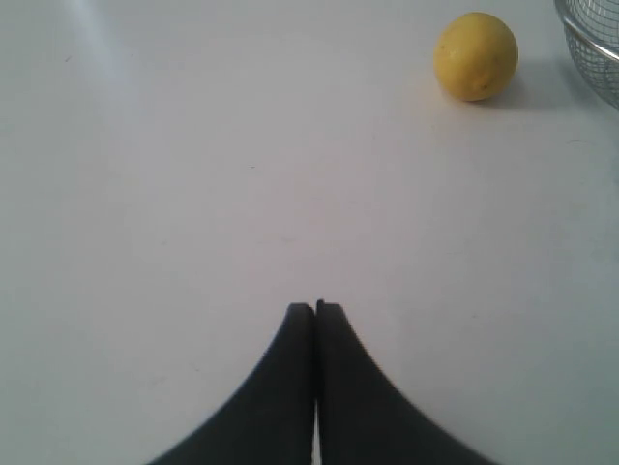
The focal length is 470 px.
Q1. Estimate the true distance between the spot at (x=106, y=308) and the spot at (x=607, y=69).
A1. about 31.6 centimeters

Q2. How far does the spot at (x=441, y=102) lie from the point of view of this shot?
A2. about 35.4 centimeters

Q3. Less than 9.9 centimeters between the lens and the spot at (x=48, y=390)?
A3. no

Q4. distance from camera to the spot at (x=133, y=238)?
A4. about 28.0 centimeters

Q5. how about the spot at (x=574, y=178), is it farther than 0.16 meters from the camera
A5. yes

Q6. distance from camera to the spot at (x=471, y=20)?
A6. about 32.5 centimeters

